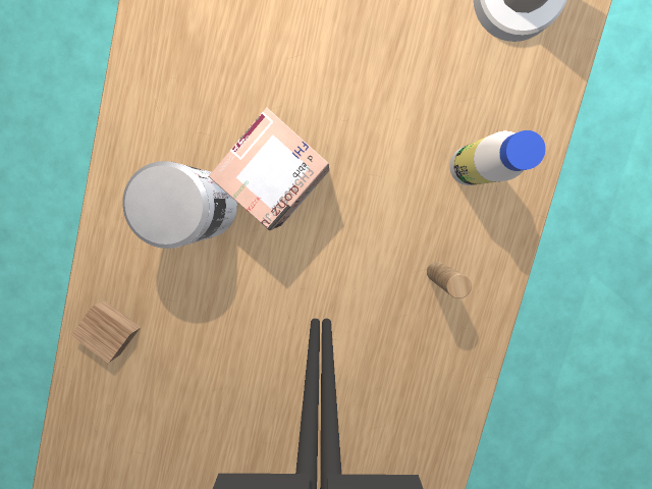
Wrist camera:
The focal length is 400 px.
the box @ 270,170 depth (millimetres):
359
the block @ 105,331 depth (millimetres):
439
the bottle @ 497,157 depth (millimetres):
329
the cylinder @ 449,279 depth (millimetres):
370
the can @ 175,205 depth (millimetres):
338
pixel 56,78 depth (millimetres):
1201
